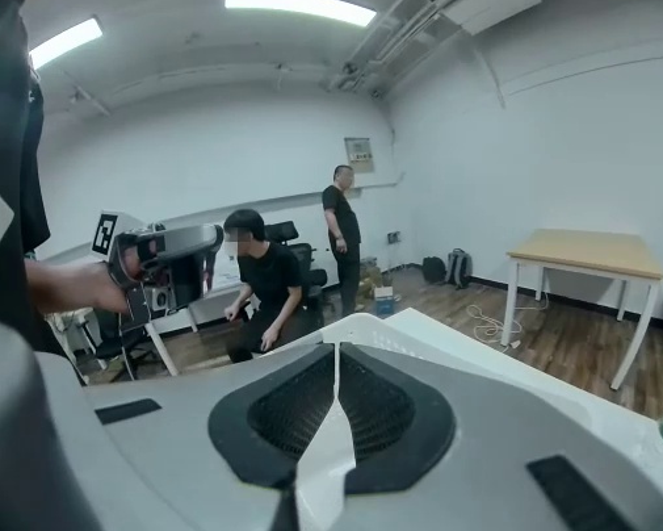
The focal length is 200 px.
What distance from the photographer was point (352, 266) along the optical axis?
1.93m

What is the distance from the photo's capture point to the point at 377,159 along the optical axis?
2.79m

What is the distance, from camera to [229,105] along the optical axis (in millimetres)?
1918

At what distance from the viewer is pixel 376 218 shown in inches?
117.81

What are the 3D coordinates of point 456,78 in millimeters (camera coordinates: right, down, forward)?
(1481, -2189, 1529)

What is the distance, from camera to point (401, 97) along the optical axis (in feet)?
7.65

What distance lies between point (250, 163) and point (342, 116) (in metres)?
1.52

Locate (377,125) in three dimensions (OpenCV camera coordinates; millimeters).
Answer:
(728, -2214, 2683)

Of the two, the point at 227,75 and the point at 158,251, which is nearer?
the point at 158,251

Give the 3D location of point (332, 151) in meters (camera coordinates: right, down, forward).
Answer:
(0.013, -1.587, 2.529)

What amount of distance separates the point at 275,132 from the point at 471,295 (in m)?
3.16

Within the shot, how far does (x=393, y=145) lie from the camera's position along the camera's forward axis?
2.83 metres

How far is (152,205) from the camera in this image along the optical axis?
6.123ft

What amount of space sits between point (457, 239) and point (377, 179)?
147.7cm

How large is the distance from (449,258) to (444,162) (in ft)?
4.16

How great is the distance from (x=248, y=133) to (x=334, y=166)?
1.22 meters

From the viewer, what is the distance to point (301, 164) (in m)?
2.42

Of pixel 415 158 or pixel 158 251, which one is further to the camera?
pixel 415 158

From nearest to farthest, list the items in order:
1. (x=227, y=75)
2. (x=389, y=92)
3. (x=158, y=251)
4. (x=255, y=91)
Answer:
(x=158, y=251) → (x=227, y=75) → (x=255, y=91) → (x=389, y=92)

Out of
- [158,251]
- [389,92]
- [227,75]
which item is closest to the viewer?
[158,251]

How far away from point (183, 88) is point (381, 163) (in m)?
3.02

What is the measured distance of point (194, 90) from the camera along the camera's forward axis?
1.70 m
